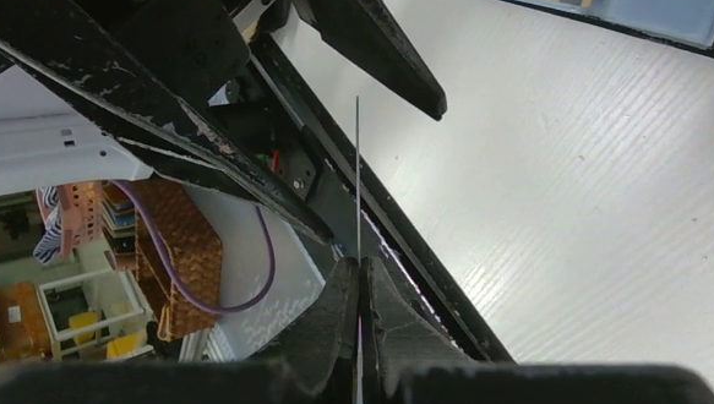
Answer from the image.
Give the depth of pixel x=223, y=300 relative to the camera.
0.839 metres
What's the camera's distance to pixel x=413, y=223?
0.453 metres
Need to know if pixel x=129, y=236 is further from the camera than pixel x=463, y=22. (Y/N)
Y
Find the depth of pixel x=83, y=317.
4.304 metres
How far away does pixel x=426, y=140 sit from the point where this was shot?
0.418 metres
